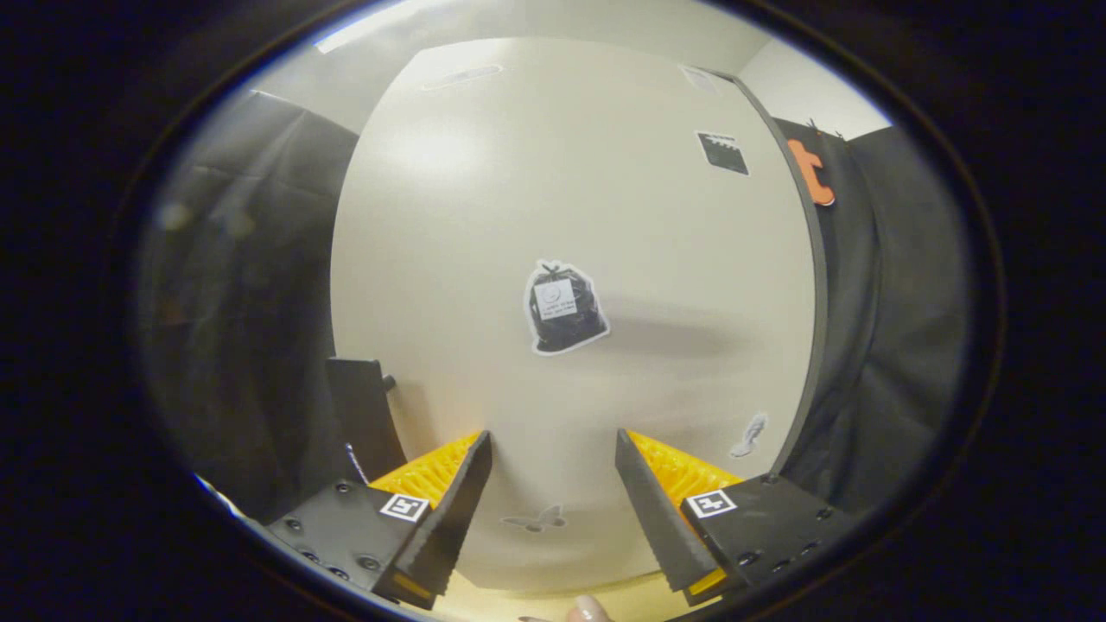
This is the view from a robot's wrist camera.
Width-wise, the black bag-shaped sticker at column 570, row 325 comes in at 3.3 centimeters.
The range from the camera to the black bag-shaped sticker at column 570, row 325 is 13.2 centimeters.
